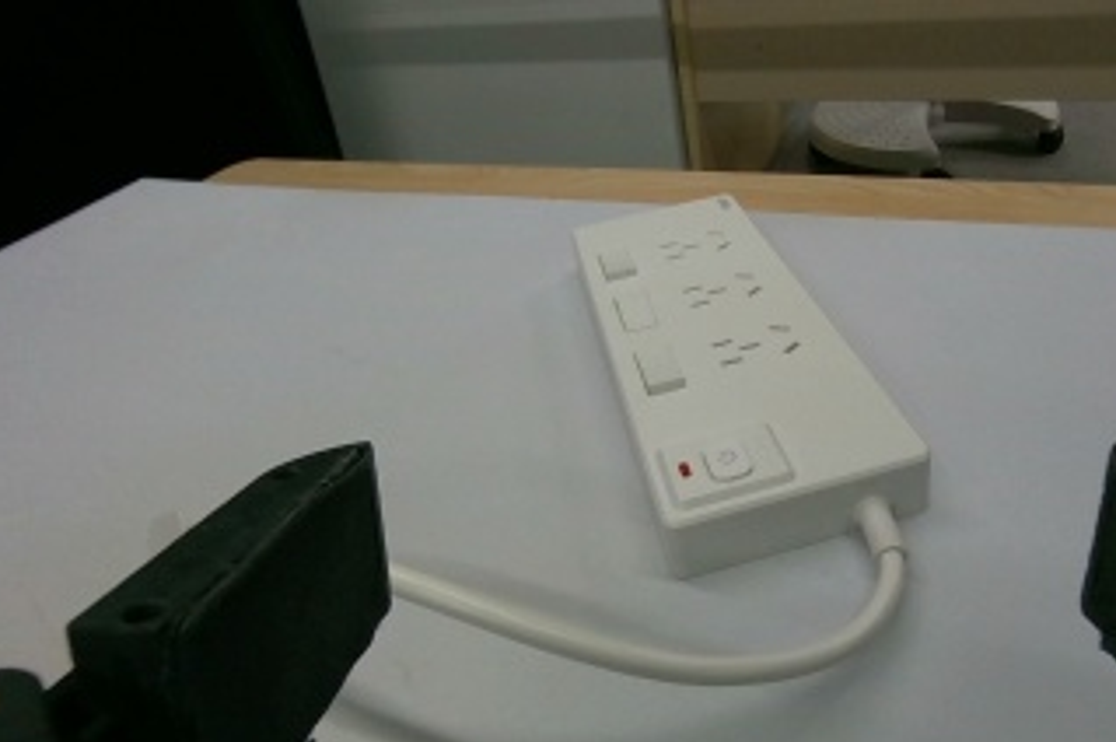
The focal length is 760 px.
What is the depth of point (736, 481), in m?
0.232
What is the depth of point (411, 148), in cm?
184.6
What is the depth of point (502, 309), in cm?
38.5
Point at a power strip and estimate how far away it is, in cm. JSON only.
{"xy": [774, 435], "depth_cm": 24.7}
